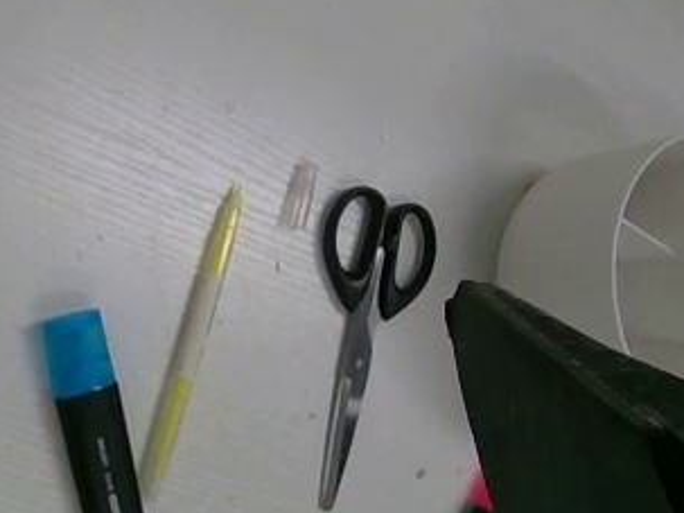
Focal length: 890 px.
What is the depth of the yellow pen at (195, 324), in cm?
40.0
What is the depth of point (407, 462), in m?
0.444
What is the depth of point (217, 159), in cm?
41.8
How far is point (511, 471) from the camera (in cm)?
12.3
